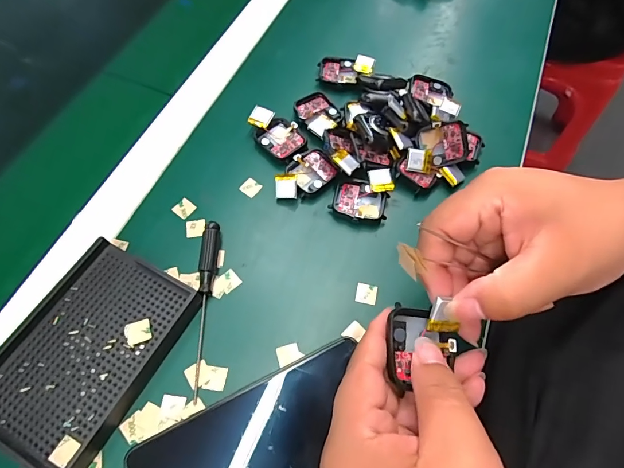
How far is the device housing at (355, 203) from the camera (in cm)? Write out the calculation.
Opposite edges: (329, 205), (386, 205)
Actual size parallel to the image plane ≈ 4.9 cm
Apparent size = 386 - 329 = 57 px
Focal length ≈ 380 px
Depth = focal length × actual size / apparent size = 380 × 4.9 / 57 = 32.7 cm
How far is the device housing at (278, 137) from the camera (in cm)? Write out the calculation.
Opposite edges: (263, 149), (297, 124)
Actual size parallel to the image plane ≈ 3.9 cm
Apparent size = √((297 - 263)² + (149 - 124)²) = 42 px
Depth = focal length × actual size / apparent size = 380 × 3.9 / 42 = 35.3 cm
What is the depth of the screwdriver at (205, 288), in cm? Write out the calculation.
Opposite edges: (217, 222), (194, 403)
Actual size parallel to the image plane ≈ 13.5 cm
Apparent size = √((217 - 194)² + (403 - 222)²) = 182 px
Depth = focal length × actual size / apparent size = 380 × 13.5 / 182 = 28.2 cm
